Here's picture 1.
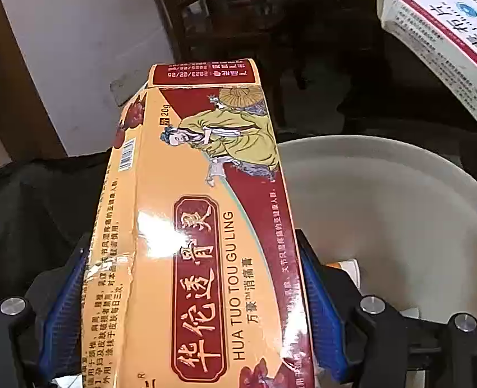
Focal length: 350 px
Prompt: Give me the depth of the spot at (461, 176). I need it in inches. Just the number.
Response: 8.6

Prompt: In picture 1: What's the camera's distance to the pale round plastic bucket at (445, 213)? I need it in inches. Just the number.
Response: 9.4

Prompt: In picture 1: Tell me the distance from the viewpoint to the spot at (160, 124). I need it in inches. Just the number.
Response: 5.0

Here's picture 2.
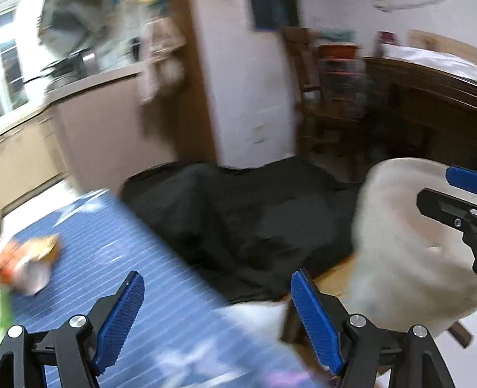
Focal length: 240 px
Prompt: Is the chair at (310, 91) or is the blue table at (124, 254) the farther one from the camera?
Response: chair

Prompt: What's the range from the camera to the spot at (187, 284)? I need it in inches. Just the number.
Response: 9.2

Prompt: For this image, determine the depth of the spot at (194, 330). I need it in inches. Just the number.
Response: 7.3

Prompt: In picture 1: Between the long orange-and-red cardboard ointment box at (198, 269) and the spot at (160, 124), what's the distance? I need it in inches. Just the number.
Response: 2.4

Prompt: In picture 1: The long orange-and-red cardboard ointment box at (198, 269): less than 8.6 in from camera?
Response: Yes

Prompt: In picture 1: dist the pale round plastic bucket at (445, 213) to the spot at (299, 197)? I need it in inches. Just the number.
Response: 5.1

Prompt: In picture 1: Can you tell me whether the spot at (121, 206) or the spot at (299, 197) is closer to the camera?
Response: spot at (121, 206)

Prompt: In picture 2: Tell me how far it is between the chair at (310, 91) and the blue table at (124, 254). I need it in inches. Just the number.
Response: 57.9

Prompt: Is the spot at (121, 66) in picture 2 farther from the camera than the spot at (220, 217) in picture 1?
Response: Yes

